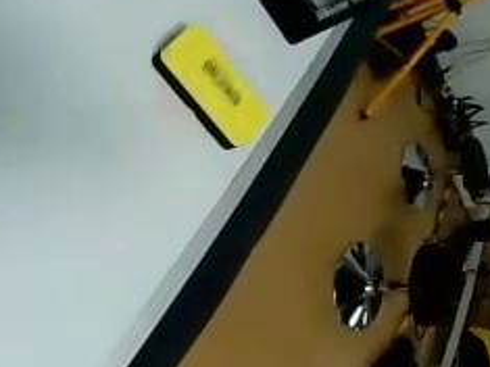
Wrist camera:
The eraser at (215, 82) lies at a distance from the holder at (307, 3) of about 15.9 cm.
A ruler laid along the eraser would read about 11.6 cm.
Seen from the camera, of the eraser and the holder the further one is the holder.
